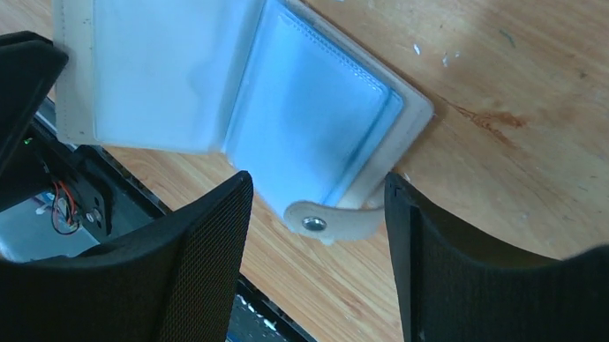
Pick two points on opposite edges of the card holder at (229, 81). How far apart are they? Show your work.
True span ≈ 14.5 cm
Edges: (53, 16), (402, 154)
Apparent span = √((402 − 53)² + (154 − 16)²) = 375 px
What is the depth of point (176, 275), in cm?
7.6
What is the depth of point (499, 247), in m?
0.08
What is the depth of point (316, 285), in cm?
22.9
